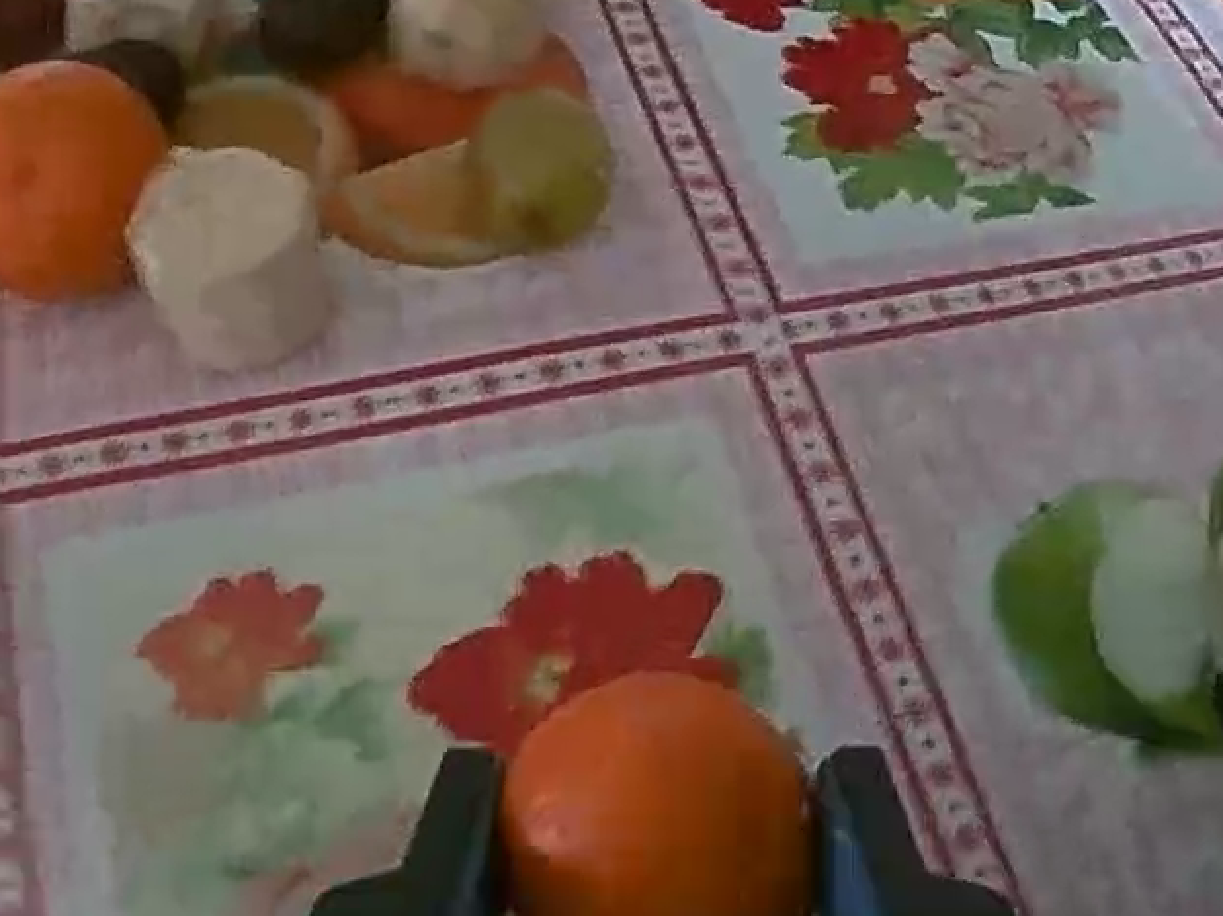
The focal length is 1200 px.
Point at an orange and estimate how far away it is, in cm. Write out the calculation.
Pixel: (657, 850)
Opposite edges: (503, 850), (809, 837)
Apparent span = √((809 − 503)² + (850 − 837)²) = 306 px
Actual span ≈ 2.8 cm
Distance = focal length × actual span / apparent span = 1200 × 2.8 / 306 = 11.0 cm
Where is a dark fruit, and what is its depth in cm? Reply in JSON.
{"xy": [6, 12], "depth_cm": 17.7}
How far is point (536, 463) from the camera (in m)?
0.167
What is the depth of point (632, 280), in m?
0.185
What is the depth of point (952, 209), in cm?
20.2
